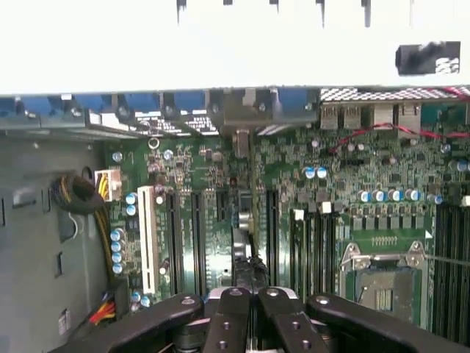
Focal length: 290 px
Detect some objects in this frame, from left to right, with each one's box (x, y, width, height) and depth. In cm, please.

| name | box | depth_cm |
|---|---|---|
| black cable bundle | [51, 174, 54, 41] | 17.9 |
| green circuit board | [105, 128, 365, 200] | 24.3 |
| blue silver capacitor | [110, 228, 14, 13] | 23.4 |
| blue silver capacitor | [111, 241, 11, 11] | 23.4 |
| blue silver capacitor | [112, 252, 11, 11] | 23.5 |
| blue silver capacitor | [112, 263, 11, 11] | 23.6 |
| blue silver capacitor | [126, 192, 11, 13] | 23.2 |
| blue silver capacitor | [126, 204, 11, 12] | 23.3 |
| blue silver capacitor | [131, 291, 10, 12] | 24.2 |
| white expansion slot | [137, 186, 22, 108] | 22.6 |
| blue silver capacitor | [140, 296, 11, 11] | 24.2 |
| black memory slot | [167, 193, 17, 102] | 23.6 |
| black memory slot | [191, 192, 16, 104] | 23.5 |
| black memory slot | [266, 190, 13, 96] | 23.4 |
| blue silver capacitor | [305, 167, 10, 12] | 23.1 |
| blue silver capacitor | [317, 167, 11, 12] | 23.0 |
| black memory slot | [324, 214, 12, 79] | 23.8 |
| red wire | [330, 123, 140, 30] | 20.5 |
| blue silver capacitor | [405, 189, 15, 13] | 23.2 |
| blue silver capacitor | [427, 194, 17, 10] | 23.4 |

